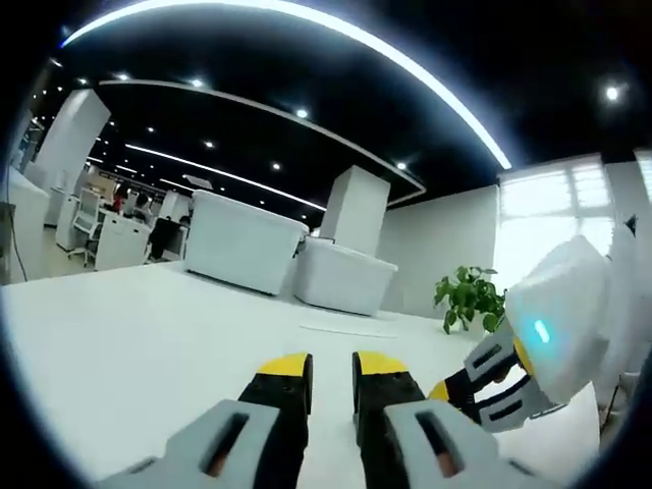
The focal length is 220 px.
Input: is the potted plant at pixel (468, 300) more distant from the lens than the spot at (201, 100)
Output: no
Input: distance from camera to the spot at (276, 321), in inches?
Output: 17.5 inches
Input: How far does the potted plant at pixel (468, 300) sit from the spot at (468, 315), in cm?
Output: 8.4 centimetres
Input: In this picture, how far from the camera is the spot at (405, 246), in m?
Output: 3.852 metres
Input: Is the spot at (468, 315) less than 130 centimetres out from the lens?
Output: yes
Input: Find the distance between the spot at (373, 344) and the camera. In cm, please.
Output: 45.2 centimetres
